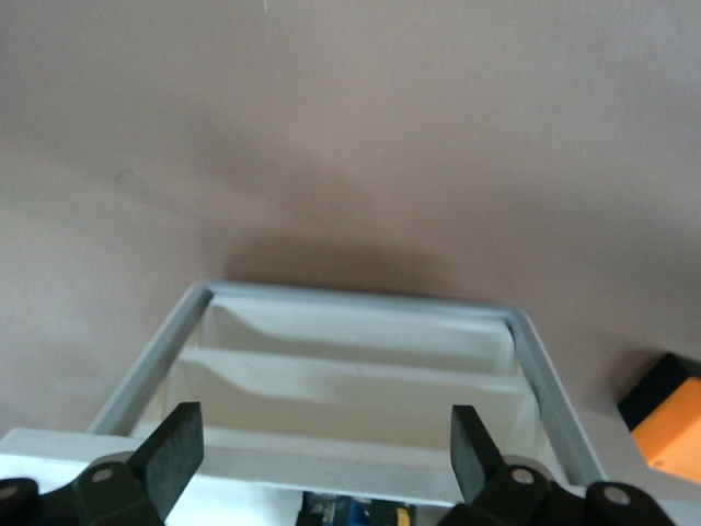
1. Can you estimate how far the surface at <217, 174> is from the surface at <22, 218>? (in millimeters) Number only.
191
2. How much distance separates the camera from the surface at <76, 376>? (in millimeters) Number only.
463
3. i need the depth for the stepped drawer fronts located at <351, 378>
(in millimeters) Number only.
295
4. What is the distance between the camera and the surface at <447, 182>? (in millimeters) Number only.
313
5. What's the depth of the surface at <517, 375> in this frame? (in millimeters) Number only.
327
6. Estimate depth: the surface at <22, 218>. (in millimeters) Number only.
369
